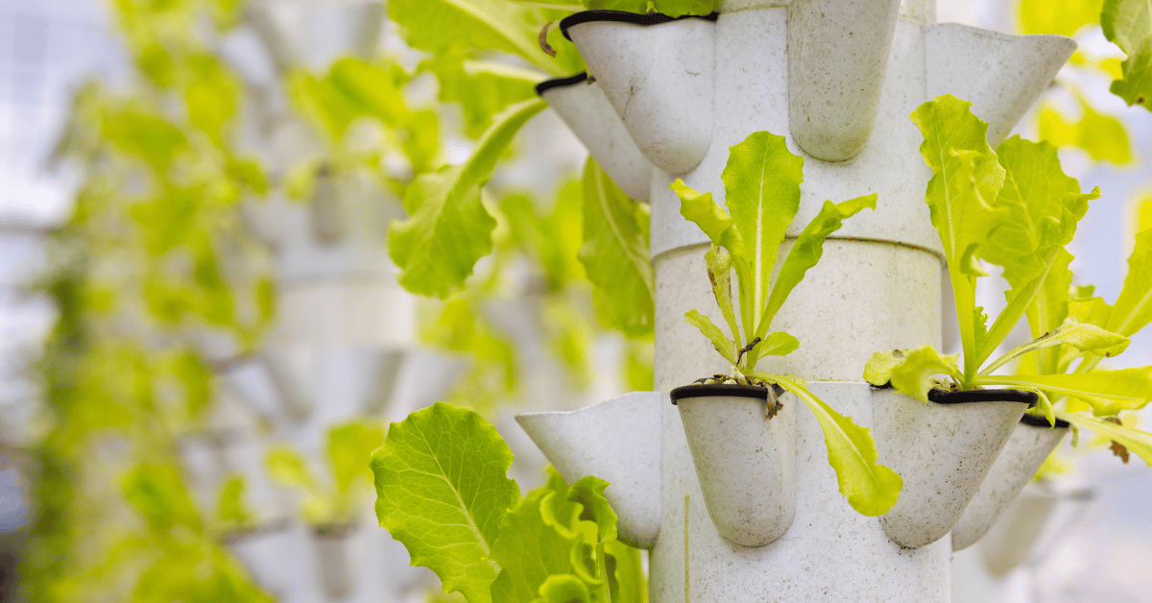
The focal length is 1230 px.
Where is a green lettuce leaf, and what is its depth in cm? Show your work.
Location: (960, 199)
Edges: (948, 95), (973, 373)
Apparent size = sqrt((973 - 948)^2 + (373 - 95)^2) = 279 px
Real size ≈ 16.1 cm
Distance from the camera = focal length * real size / apparent size = 1230 * 16.1 / 279 = 71.0 cm
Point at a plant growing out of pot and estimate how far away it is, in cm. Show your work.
Location: (751, 395)
Edges: (751, 135), (776, 536)
Apparent size = sqrt((776 - 751)^2 + (536 - 135)^2) = 402 px
Real size ≈ 23.3 cm
Distance from the camera = focal length * real size / apparent size = 1230 * 23.3 / 402 = 71.3 cm
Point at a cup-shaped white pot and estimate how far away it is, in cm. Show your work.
Location: (940, 453)
Edges: (888, 535), (981, 390)
Apparent size = sqrt((981 - 888)^2 + (535 - 390)^2) = 172 px
Real size ≈ 10.1 cm
Distance from the camera = focal length * real size / apparent size = 1230 * 10.1 / 172 = 72.2 cm
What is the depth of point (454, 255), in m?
0.940
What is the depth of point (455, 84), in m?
1.049
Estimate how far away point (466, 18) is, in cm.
91.7
